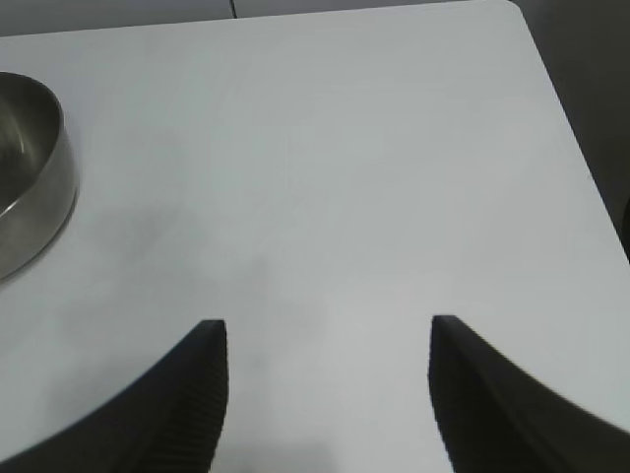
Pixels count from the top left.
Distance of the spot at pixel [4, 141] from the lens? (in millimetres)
464 millimetres
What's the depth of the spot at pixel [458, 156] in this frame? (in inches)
17.7 inches
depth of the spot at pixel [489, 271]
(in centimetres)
37.0 centimetres
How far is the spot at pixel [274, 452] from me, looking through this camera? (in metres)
0.296 metres
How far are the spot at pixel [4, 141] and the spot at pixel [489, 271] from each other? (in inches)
17.1 inches
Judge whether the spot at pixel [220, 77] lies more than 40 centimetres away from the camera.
Yes
